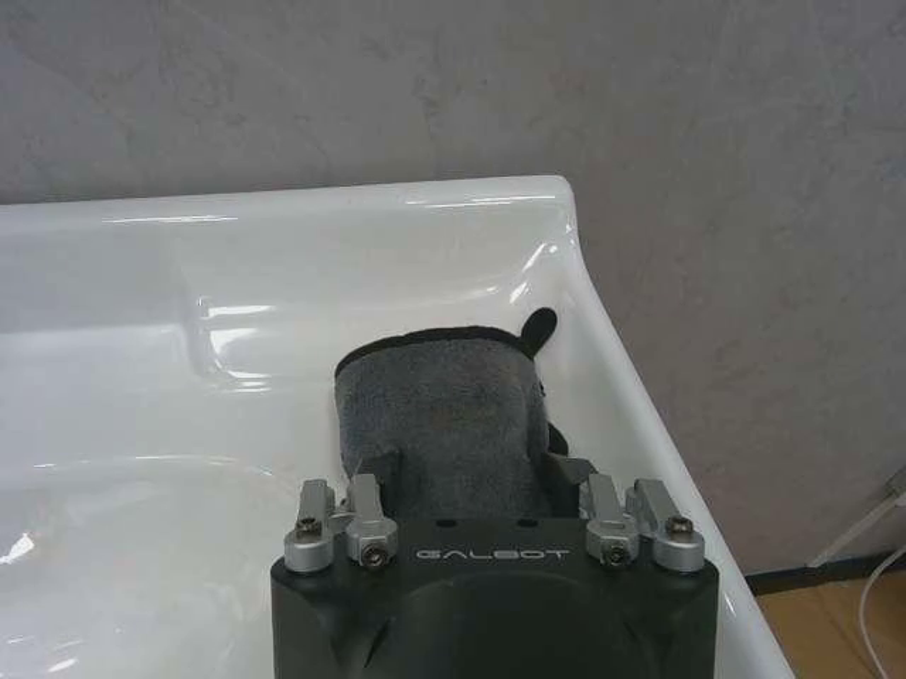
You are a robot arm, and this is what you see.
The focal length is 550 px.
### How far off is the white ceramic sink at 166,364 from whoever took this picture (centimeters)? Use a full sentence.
Seen from the camera, the white ceramic sink at 166,364 lies at a depth of 29.8 cm.

